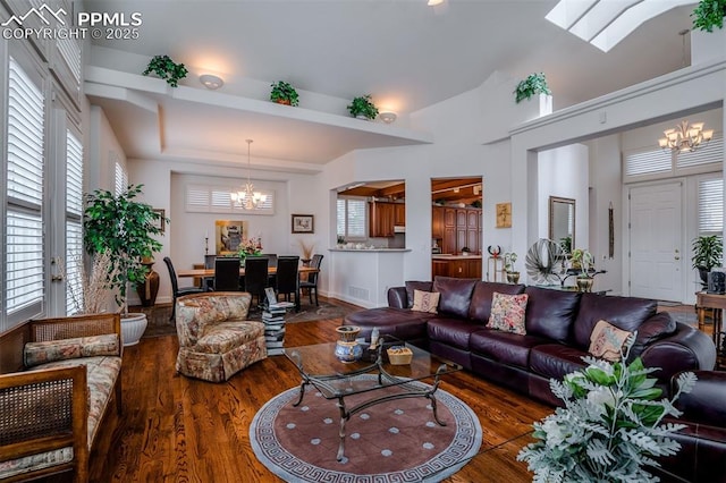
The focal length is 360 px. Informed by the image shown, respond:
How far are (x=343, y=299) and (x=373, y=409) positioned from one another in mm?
4762

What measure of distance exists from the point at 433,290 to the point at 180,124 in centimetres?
447

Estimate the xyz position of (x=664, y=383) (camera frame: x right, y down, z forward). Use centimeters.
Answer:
(177, 84, 209)

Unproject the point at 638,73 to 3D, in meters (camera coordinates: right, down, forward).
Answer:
(4.50, -2.76, 5.83)

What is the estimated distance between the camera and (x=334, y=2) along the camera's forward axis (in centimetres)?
425

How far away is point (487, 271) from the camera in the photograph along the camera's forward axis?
19.2 feet

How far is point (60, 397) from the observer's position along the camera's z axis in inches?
58.8

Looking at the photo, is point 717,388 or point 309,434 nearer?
point 717,388

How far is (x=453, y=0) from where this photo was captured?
14.3 ft

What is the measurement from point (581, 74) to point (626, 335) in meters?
5.13

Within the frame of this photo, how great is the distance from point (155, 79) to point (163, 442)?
155 inches

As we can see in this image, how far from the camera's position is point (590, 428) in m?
0.78

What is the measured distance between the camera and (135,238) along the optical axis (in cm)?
404

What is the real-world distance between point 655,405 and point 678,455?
2.75 feet

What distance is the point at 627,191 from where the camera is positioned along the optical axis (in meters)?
7.63

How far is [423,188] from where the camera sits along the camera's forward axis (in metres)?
6.41

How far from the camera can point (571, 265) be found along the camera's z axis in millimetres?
5496

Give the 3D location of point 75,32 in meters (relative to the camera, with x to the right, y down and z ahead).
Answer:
(-2.74, -2.00, 3.39)

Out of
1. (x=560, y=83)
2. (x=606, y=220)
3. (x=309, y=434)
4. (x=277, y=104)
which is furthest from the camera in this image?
(x=606, y=220)

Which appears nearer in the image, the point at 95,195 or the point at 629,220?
the point at 95,195

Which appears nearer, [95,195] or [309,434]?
[309,434]

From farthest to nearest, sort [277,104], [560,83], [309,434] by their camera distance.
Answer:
[560,83] → [277,104] → [309,434]

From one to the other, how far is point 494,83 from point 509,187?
167cm
